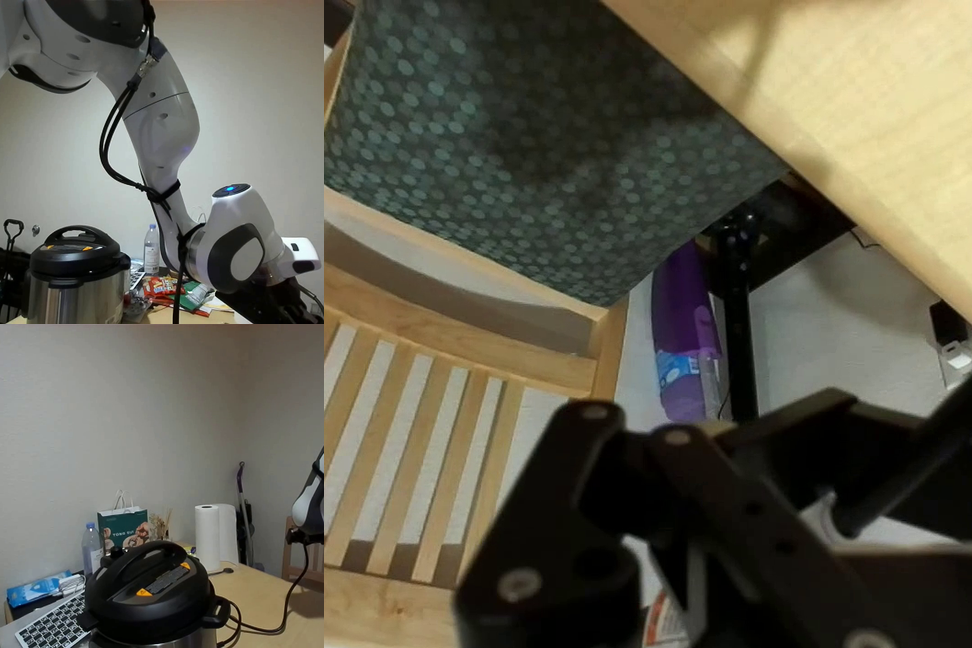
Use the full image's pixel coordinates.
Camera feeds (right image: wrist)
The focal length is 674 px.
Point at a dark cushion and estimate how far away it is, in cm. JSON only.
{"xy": [528, 138], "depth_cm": 68.9}
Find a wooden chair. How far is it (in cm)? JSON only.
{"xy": [409, 359], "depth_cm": 81.2}
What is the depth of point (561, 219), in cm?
77.8
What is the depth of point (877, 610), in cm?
7.4
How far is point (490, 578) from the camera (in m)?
0.088
